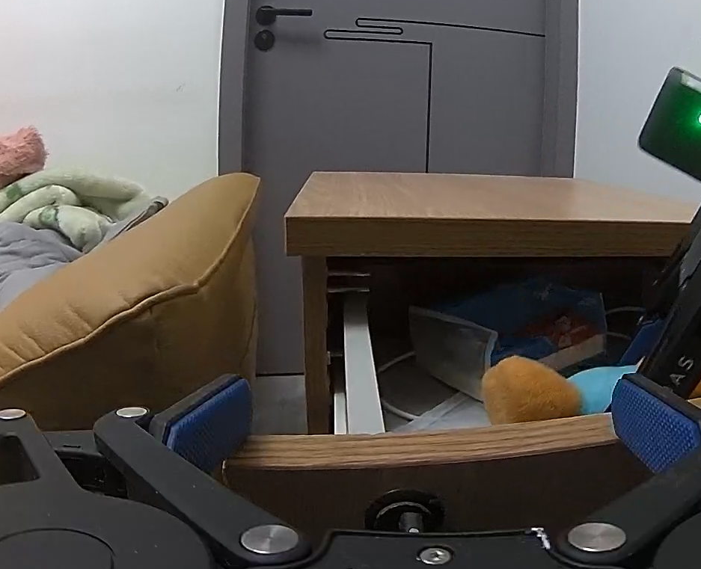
### Point (515, 229) closer than point (631, 126)?
Options: No | Yes
Yes

### Point (518, 73) closer than point (213, 319)?
Options: Yes | No
No

### Point (34, 26) closer than point (12, 263)?
Options: No | Yes
No

### Work out how far point (577, 511) is from the camera's viewpoint.
Options: 14.8 centimetres | 28.1 centimetres
14.8 centimetres

### How far apart are point (12, 263) and point (577, 511) in real space, point to point?
Options: 121.4 centimetres | 65.4 centimetres | 35.2 centimetres
65.4 centimetres

### Estimate the distance that separates point (631, 126) and point (34, 26).
Options: 255.7 centimetres | 148.1 centimetres
148.1 centimetres

